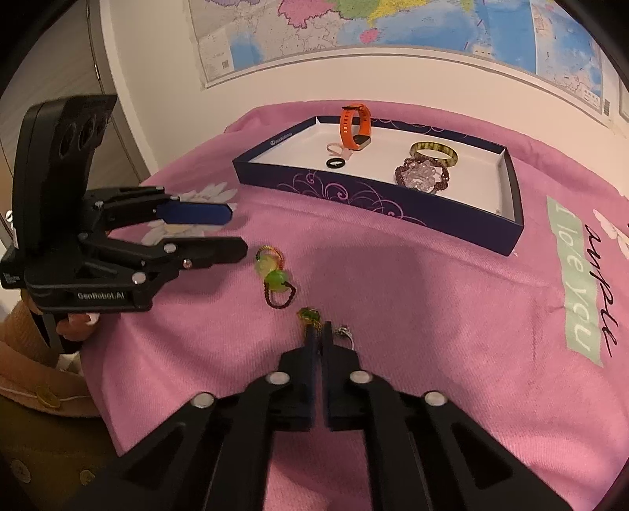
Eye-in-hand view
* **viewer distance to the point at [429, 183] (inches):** 8.1
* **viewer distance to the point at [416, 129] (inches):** 10.6
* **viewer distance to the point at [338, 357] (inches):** 3.7
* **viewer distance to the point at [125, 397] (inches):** 4.4
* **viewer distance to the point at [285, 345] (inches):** 5.2
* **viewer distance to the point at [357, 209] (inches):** 7.9
